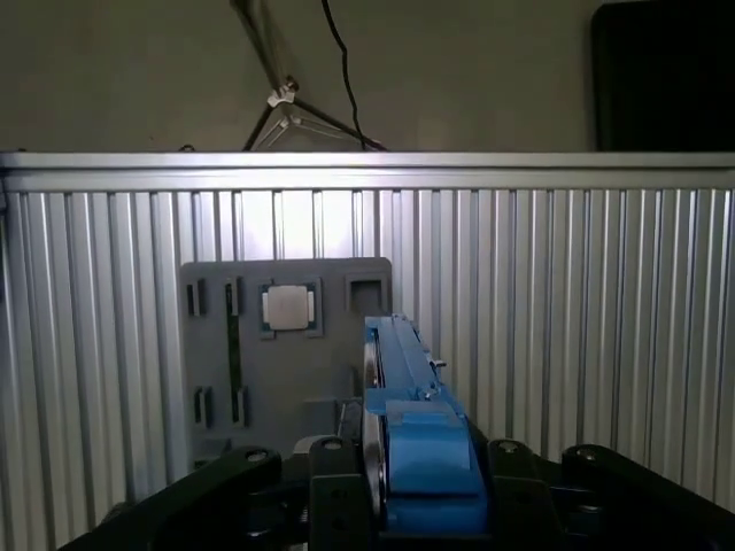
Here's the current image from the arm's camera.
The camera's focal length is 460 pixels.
The range from the camera to pixel [663, 251] is 482 millimeters.
Along the camera's viewing axis, the edge-on disk at [396, 380] is 152 millimeters out.
The camera sees pixel [324, 56] at a depth of 1121 millimeters.
In this image, the depth of pixel [523, 330] is roughly 475 millimeters.
The distance separating the edge-on disk at [396, 380] and pixel [324, 56] is roughly 1141 millimeters.
In this image, the depth of pixel [225, 227] is roughly 442 millimeters.
The camera's distance to pixel [286, 238] comes out to 448 millimeters.
From where the picture was taken, pixel [515, 45] is about 1171 millimeters away.
